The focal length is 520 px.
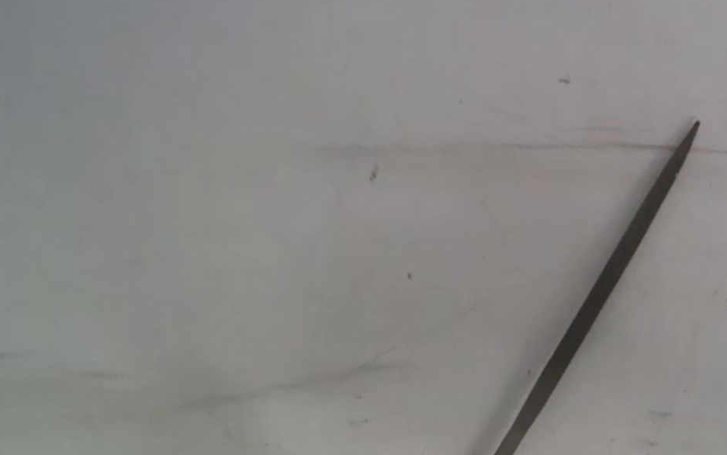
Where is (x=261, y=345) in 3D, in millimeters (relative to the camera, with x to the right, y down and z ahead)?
(-22, 25, 125)

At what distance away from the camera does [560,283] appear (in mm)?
124

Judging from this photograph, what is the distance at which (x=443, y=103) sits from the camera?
12.9 cm

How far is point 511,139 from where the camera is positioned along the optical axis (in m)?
0.127

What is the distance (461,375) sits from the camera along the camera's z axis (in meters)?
0.123

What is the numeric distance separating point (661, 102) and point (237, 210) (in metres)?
0.107

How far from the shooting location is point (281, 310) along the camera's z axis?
0.412 ft

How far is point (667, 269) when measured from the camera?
0.123 meters

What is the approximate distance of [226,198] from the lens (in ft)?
0.420

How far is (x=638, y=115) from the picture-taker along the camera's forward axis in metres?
0.127

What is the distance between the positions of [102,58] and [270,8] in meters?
0.035

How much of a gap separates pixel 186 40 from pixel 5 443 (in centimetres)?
8.7

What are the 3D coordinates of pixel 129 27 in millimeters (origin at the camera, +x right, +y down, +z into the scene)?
(-46, -37, 132)

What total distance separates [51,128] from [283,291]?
0.178 feet

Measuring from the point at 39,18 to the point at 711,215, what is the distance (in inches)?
6.20

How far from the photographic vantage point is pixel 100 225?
12.8cm

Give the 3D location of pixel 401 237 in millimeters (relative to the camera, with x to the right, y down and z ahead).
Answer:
(10, 2, 126)

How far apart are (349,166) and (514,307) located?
0.163 ft
